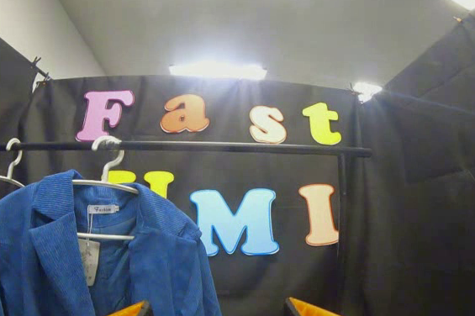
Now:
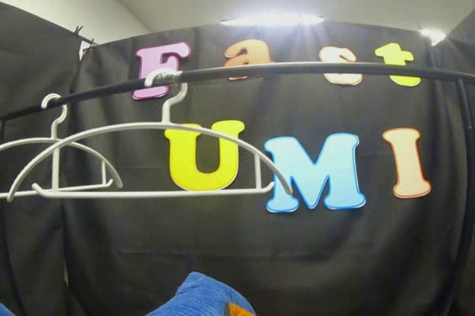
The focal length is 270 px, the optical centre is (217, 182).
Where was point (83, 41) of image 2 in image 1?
[39, 73]
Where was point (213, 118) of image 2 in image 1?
[147, 168]
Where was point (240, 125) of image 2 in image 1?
[169, 177]
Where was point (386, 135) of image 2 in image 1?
[302, 191]
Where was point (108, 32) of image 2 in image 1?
[63, 66]
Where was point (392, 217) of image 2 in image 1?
[303, 262]
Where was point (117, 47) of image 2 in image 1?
[68, 85]
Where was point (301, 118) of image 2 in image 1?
[226, 173]
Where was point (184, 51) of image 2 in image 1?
[128, 100]
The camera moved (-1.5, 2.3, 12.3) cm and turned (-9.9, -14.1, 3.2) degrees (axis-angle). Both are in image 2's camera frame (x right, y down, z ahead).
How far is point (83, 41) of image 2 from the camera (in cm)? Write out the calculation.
Match in image 1: (39, 73)
Lens distortion: too large to triangulate
Estimated depth ≈ 128.1 cm
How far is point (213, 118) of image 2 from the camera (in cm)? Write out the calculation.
Match in image 1: (147, 168)
Lens distortion: too large to triangulate
Estimated depth ≈ 103.8 cm
